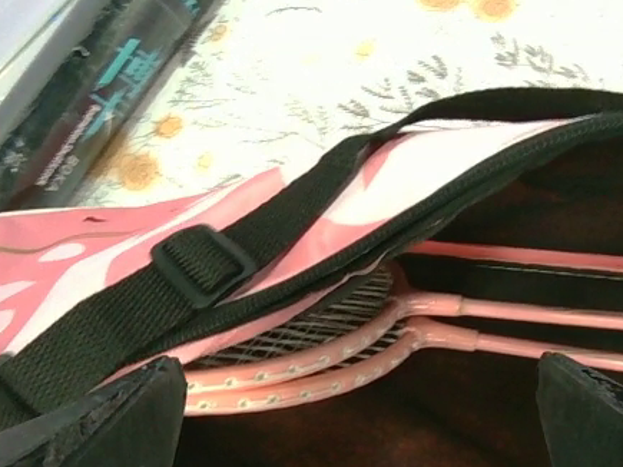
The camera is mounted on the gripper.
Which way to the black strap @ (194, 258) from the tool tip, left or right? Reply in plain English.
Hmm, left.
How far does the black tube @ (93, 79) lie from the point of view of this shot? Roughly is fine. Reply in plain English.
Roughly 400 mm.
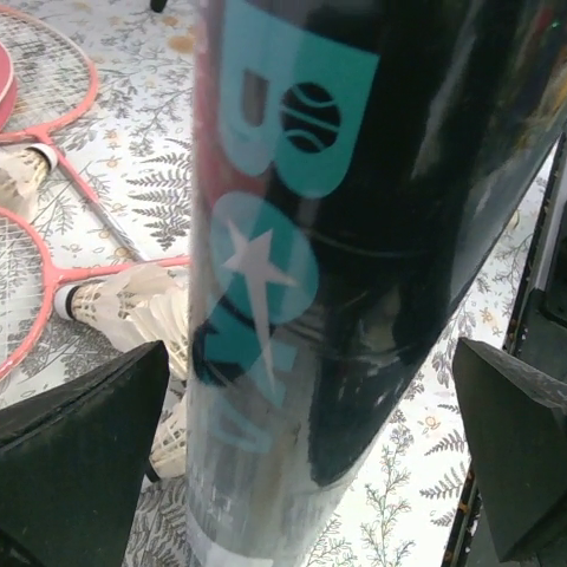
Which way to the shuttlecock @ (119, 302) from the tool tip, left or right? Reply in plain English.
Hmm, left.
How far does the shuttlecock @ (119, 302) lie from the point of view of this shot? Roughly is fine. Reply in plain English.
Roughly 337 mm.
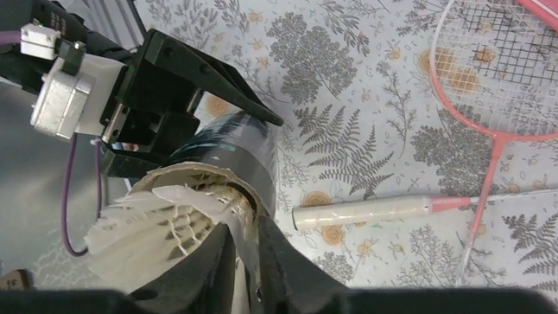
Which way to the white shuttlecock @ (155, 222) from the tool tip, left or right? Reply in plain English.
Hmm, left.
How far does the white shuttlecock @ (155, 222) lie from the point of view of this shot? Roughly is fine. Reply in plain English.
Roughly 151 mm.
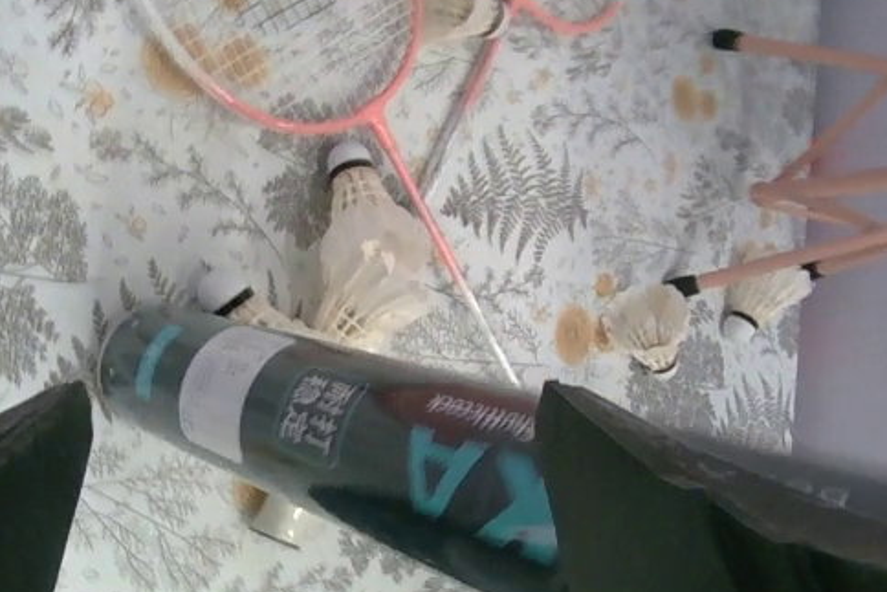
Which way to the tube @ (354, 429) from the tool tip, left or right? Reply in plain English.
Hmm, right.
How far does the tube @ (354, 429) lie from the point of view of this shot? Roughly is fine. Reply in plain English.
Roughly 244 mm.
